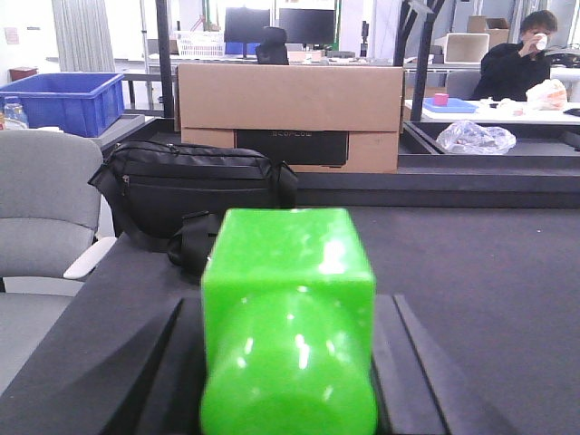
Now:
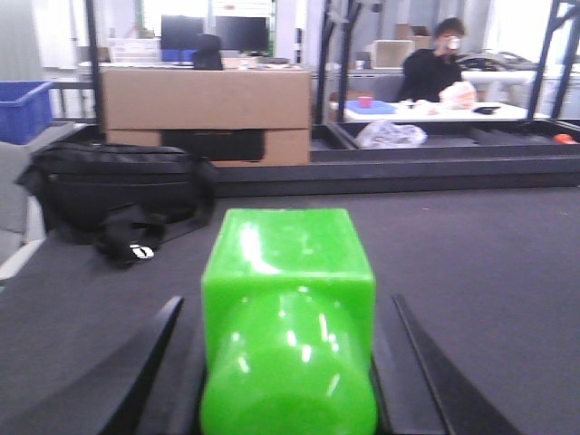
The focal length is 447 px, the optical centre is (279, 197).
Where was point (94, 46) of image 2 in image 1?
[165, 39]
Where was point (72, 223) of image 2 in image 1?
[144, 228]
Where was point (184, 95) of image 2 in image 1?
[263, 92]
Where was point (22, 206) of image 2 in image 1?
[94, 201]
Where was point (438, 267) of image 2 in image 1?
[564, 307]
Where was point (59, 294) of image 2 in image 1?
[130, 311]
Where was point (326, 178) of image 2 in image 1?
[415, 188]
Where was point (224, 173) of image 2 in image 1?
[301, 178]
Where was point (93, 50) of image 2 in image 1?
[163, 43]
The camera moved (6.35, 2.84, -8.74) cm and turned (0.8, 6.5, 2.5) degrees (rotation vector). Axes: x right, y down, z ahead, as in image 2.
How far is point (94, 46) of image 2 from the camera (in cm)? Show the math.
Same point in image 1: (165, 39)
Lens distortion: small
Without the rotation = (165, 39) rotated by (-0.8, -6.5, -2.5) degrees = (103, 47)
Shift in x = 103 - 94 = 9 px, too small to triangulate
Depth ~ 171.1 cm
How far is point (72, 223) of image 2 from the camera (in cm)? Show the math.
Same point in image 1: (144, 228)
Lens distortion: small
Without the rotation = (144, 228) rotated by (-0.8, -6.5, -2.5) degrees = (88, 243)
Shift in y = 243 - 223 = 20 px
Pixels from centre = 243 - 197 = 46 px
Depth = (focal length * move down - pixels from centre * move ahead) / shift = (447 * 2.84 - 46 * (-8.74)) / 20 = (1269.48 - (-402.04)) / 20 = 1671.52 / 20 = 83.6 cm
